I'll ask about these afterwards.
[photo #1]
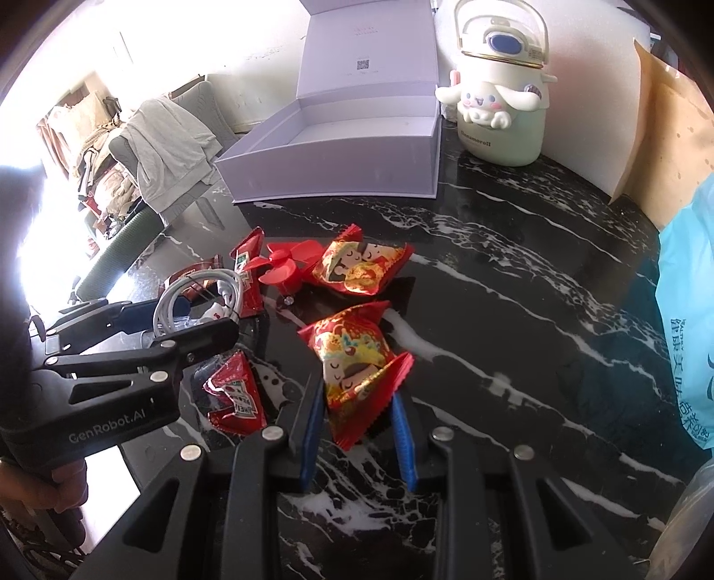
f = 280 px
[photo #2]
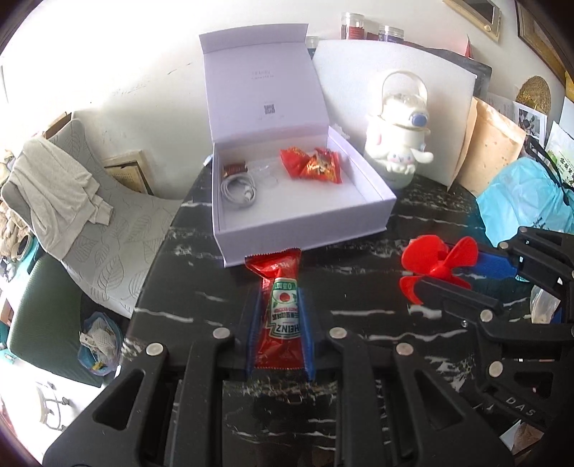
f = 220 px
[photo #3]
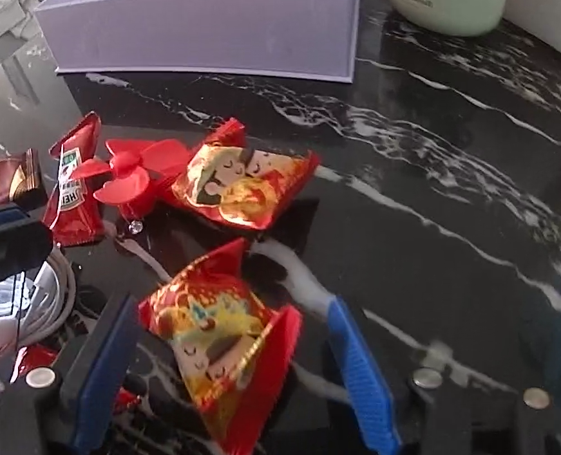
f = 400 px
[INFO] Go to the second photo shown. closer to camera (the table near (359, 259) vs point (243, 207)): the table near (359, 259)
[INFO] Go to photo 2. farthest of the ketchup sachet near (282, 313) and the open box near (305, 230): the open box
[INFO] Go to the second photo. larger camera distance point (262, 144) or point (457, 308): point (262, 144)
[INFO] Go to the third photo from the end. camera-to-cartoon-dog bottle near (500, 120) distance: 17.1 cm
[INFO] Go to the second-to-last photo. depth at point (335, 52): 33.2 cm
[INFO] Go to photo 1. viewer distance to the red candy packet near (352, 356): 11.4 cm
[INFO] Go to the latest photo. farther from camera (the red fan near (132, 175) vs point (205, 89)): point (205, 89)
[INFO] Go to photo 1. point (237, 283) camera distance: 17.3 cm
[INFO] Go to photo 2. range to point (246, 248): 25.0 cm
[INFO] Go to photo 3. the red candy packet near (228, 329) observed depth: 11.9 cm
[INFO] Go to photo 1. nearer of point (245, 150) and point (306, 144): point (306, 144)
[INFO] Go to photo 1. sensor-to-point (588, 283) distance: 14.4 cm
